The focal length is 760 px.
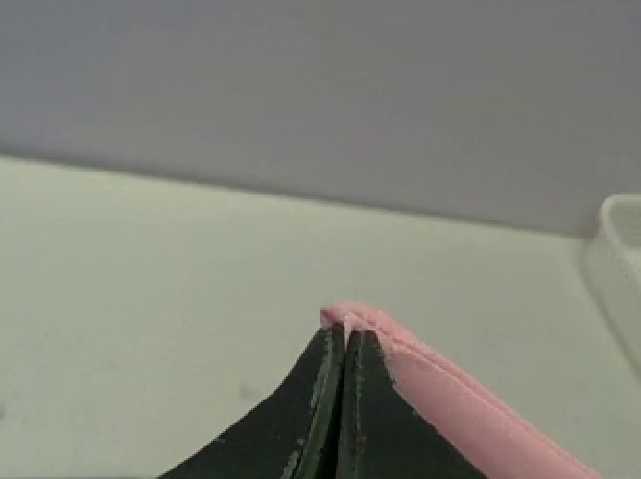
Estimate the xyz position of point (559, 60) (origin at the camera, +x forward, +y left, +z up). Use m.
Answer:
(0.764, -0.246, 0.185)

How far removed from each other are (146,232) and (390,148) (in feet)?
0.90

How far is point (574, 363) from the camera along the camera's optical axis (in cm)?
81.6

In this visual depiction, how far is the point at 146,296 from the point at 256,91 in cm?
22.2

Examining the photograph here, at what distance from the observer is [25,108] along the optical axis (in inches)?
28.38

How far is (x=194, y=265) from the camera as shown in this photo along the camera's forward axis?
0.74 meters

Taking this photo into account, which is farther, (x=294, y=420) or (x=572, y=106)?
(x=572, y=106)

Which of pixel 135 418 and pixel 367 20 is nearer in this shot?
pixel 135 418

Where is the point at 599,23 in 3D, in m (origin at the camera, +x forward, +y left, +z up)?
(0.734, -0.278, 0.215)

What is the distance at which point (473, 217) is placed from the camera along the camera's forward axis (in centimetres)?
93.5

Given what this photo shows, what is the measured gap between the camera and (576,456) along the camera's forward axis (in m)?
0.72

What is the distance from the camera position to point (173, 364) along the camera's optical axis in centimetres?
65.1

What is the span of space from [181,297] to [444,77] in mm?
338

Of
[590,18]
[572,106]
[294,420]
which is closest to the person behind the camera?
[294,420]

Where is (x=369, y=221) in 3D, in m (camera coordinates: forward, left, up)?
(0.868, -0.057, 0.021)

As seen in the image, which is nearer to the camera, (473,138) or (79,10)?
(79,10)

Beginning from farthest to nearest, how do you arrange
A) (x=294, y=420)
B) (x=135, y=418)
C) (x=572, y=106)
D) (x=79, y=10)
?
(x=572, y=106) > (x=79, y=10) > (x=135, y=418) > (x=294, y=420)

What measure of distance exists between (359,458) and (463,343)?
2.358ft

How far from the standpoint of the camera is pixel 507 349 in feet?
2.61

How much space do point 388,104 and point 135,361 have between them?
35.6cm

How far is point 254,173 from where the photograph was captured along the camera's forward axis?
2.710 feet

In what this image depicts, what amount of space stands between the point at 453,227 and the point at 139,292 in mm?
396

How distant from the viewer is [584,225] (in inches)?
38.76
